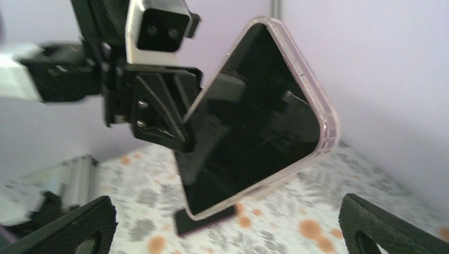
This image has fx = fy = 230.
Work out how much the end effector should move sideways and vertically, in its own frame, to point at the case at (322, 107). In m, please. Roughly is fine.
Shift 0.04 m to the right and 0.04 m up.
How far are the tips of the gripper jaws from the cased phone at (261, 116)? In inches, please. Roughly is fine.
My estimate: 2 in.
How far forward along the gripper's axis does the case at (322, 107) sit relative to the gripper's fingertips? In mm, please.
Approx. 12 mm.
